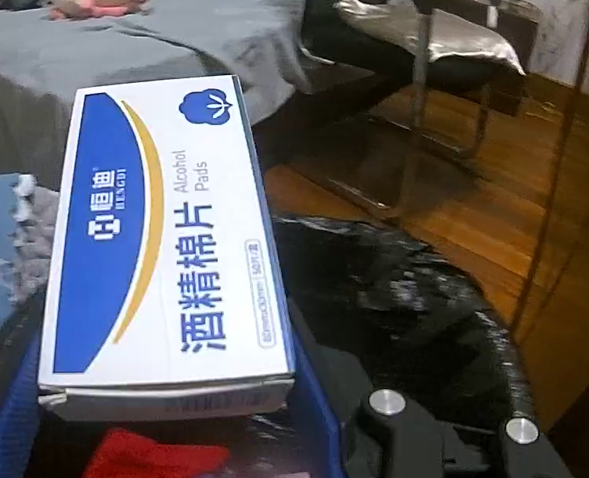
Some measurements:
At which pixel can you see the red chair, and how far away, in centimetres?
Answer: I don't see a red chair.
I'm wondering how far the spot at (368, 257) is from the spot at (151, 87).
Answer: 24.5 cm
